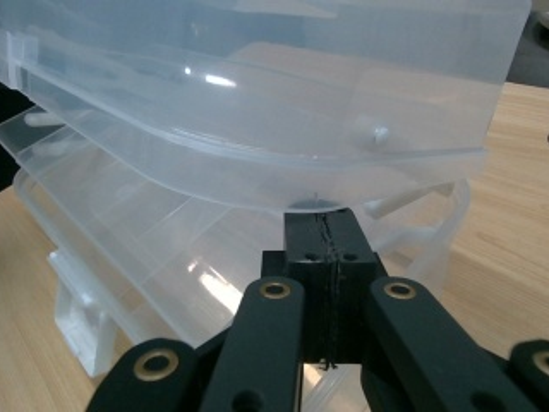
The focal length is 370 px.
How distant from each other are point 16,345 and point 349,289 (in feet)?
1.153

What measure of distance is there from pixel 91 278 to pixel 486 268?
27.2cm

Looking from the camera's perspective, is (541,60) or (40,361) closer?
(40,361)

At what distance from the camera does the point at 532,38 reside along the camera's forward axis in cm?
163.0

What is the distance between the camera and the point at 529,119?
38.1 cm

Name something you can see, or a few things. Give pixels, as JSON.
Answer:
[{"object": "lid", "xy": [247, 84]}]

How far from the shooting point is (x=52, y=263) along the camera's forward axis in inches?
9.57

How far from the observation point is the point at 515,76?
4.772 feet

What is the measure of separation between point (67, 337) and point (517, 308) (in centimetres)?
30.6

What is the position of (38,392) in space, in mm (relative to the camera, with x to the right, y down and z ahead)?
(-178, 141, 284)

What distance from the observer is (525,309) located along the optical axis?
24.6 centimetres

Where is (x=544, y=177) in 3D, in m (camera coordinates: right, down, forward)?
(0.240, -0.025, 0.322)

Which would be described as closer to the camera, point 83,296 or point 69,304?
point 83,296

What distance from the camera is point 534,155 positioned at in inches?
13.53

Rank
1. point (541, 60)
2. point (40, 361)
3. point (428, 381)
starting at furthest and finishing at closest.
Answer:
1. point (541, 60)
2. point (40, 361)
3. point (428, 381)

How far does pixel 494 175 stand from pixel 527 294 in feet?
0.410

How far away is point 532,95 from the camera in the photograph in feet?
1.343

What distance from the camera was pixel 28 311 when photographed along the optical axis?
34.6cm
